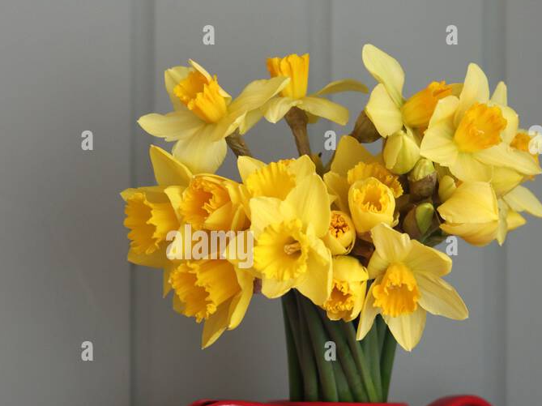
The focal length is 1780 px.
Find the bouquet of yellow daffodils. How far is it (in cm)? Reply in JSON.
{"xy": [329, 210], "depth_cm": 89.9}
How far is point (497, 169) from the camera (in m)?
0.93
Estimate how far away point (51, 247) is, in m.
1.09
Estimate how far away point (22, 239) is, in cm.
108.5
